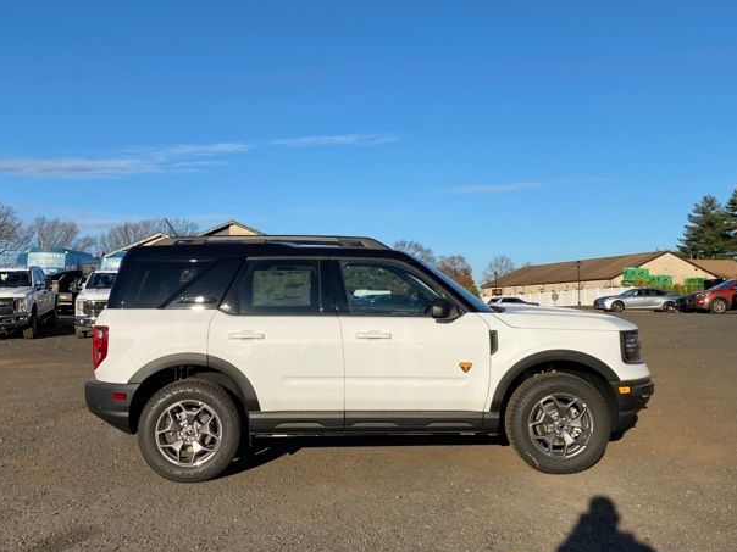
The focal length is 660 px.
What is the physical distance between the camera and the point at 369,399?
17.7 feet

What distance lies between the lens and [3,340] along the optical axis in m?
18.3

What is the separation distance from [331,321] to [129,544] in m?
2.20

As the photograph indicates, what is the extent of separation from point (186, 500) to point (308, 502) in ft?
2.99

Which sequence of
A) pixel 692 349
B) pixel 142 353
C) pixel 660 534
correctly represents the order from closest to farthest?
pixel 660 534
pixel 142 353
pixel 692 349

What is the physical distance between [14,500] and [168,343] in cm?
158

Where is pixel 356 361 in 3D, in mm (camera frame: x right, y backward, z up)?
(-94, -5380, -693)

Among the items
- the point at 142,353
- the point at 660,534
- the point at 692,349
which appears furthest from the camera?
the point at 692,349

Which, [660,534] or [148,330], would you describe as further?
[148,330]

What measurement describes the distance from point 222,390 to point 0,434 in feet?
10.3

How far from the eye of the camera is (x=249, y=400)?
538 cm

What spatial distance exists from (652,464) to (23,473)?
536cm

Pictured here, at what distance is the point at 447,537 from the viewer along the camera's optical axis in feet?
13.9

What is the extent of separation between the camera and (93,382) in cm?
554

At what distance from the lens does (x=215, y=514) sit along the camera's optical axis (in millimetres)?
4633

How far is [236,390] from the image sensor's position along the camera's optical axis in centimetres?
544

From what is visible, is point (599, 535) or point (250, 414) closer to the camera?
point (599, 535)

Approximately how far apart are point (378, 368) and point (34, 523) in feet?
8.75

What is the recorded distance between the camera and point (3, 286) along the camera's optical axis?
18.9m

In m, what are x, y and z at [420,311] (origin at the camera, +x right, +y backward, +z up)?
(0.44, -5.58, -0.30)

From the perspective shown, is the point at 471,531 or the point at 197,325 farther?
the point at 197,325

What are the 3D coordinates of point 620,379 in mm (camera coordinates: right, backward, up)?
(2101, -5546, -865)

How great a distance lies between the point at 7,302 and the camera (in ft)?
58.6
